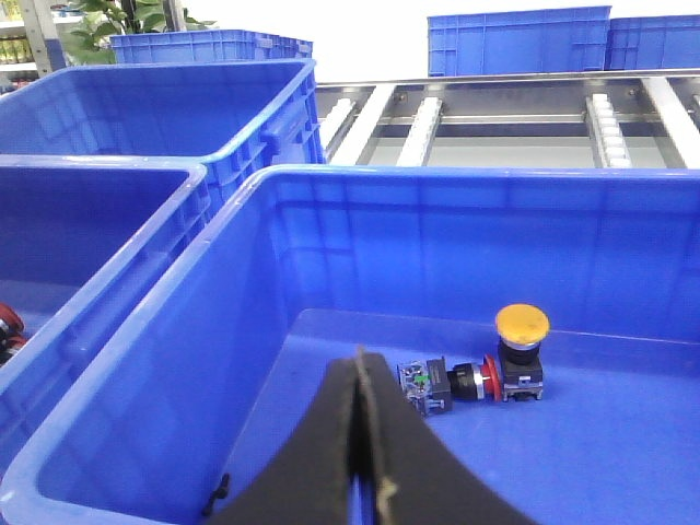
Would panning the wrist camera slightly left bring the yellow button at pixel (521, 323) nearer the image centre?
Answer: no
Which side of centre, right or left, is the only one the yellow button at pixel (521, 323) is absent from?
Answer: left
